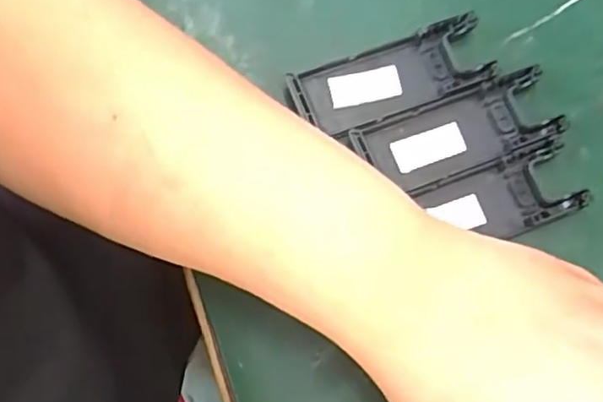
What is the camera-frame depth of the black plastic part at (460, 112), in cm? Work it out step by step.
Edges: (352, 142), (541, 71)
Real size across the view ≈ 10.0 cm
Size in the image = sqrt((541 - 352)^2 + (142 - 71)^2) = 202 px
Focal length ≈ 640 px
Distance from the camera = focal length * real size / size in the image = 640 * 10.0 / 202 = 31.7 cm
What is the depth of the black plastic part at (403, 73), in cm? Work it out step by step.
Edges: (287, 87), (477, 19)
Real size across the view ≈ 10.2 cm
Size in the image = sqrt((477 - 287)^2 + (87 - 19)^2) = 202 px
Distance from the camera = focal length * real size / size in the image = 640 * 10.2 / 202 = 32.3 cm
